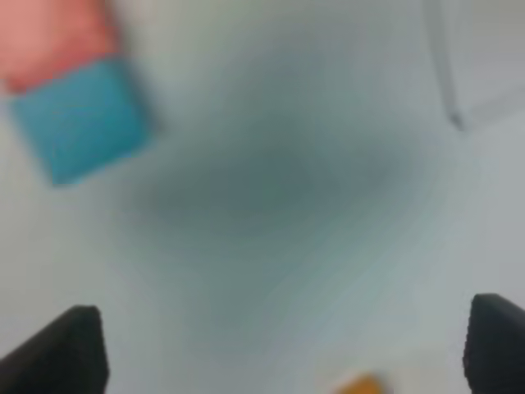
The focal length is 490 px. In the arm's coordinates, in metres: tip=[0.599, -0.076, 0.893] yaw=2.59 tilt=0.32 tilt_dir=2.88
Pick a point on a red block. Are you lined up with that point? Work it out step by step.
Red block: pixel (54, 42)
Where the gripper would land: (187, 185)
Gap right in the picture ≈ -0.051 m
Gap up in the picture ≈ 0.066 m
Picture right, in the arm's axes = (cos(yaw), sin(yaw)) = (cos(2.59), sin(2.59)) = (-0.852, 0.524)
Picture up, in the arm's axes = (-sin(yaw), cos(yaw)) = (-0.524, -0.852)
Move = gap right × picture right + gap up × picture up = -0.051 × (-0.852, 0.524) + 0.066 × (-0.524, -0.852) = (0.009, -0.083) m
Target = tip + move = (0.599, -0.076) + (0.009, -0.083) = (0.608, -0.159) m
Length of the move = √(0.009² + (-0.083)²) = 0.083 m
Lined up (within 0.02 m)? 0.083 ≥ 0.02, so no
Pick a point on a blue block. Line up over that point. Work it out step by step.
Blue block: pixel (81, 119)
Where the gripper would land: (187, 185)
Gap right in the picture ≈ -0.044 m
Gap up in the picture ≈ 0.034 m
Picture right, in the arm's axes = (cos(yaw), sin(yaw)) = (cos(2.59), sin(2.59)) = (-0.852, 0.524)
Picture up, in the arm's axes = (-sin(yaw), cos(yaw)) = (-0.524, -0.852)
Move = gap right × picture right + gap up × picture up = -0.044 × (-0.852, 0.524) + 0.034 × (-0.524, -0.852) = (0.020, -0.052) m
Target = tip + move = (0.599, -0.076) + (0.020, -0.052) = (0.619, -0.128) m
Length of the move = √(0.020² + (-0.052)²) = 0.056 m
Lined up to begin with (within 0.02 m)? 0.056 ≥ 0.02, so no
